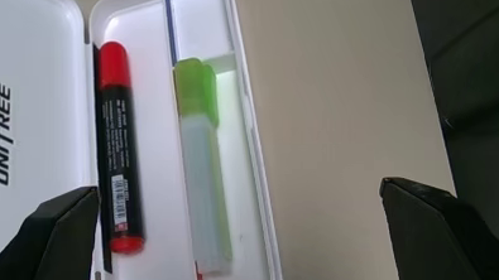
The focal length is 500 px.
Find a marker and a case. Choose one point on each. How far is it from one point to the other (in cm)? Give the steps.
Marker: at (121, 179), depth ≈ 25.8 cm
Case: at (1, 126), depth ≈ 24.3 cm
Gap across the image ≈ 6.2 cm
Depth gap = 25.8 − 24.3 = 1.5 cm
Distance = √(gap across the image² + depth gap²) = √(6.2² + 1.5²) = 6.4 cm
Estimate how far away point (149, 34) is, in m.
0.295
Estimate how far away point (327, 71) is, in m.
0.264
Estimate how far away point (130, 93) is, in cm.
28.6
